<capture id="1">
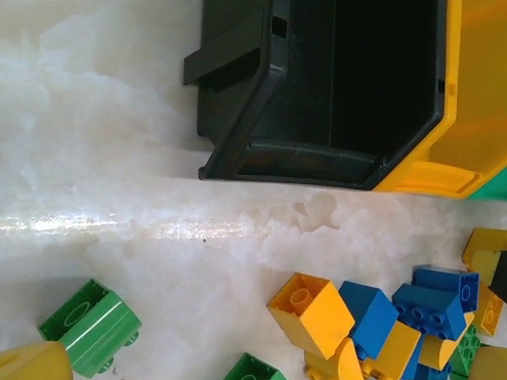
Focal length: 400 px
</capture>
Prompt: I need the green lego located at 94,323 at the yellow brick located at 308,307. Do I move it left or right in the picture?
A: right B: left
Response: A

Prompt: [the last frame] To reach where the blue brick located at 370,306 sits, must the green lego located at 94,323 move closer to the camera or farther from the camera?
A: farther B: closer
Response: A

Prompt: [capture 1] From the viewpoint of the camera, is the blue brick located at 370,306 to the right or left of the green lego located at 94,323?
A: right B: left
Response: A

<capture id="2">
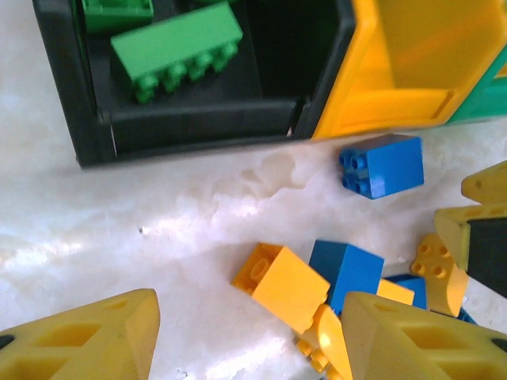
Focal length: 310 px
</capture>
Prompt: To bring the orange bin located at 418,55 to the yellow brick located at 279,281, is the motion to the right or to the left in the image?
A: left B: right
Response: A

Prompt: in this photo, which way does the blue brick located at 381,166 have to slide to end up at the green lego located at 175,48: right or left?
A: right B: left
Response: B

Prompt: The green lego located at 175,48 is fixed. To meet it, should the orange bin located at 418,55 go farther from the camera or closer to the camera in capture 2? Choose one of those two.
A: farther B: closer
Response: B

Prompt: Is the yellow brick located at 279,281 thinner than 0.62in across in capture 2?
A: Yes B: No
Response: B

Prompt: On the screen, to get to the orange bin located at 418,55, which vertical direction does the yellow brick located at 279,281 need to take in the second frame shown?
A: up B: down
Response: A

